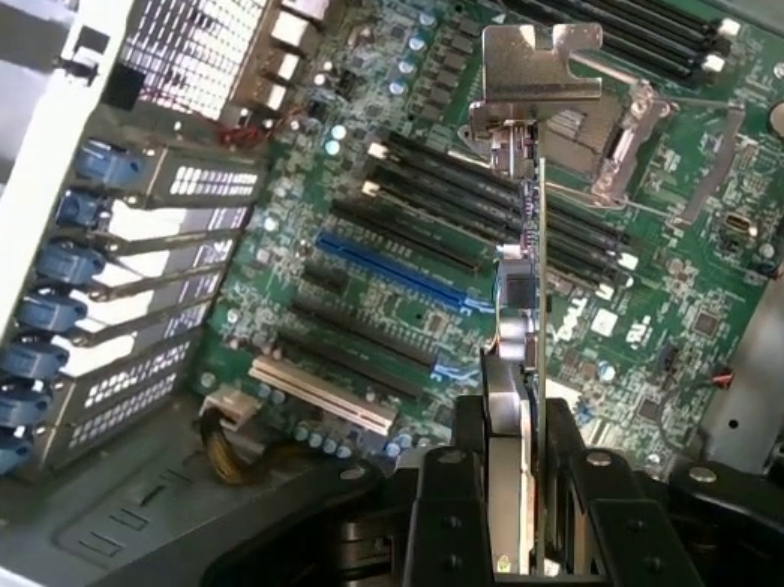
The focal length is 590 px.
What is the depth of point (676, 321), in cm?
33.1
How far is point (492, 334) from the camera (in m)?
0.34
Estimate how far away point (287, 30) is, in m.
0.30
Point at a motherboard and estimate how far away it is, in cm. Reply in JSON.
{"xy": [353, 321], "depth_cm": 33.9}
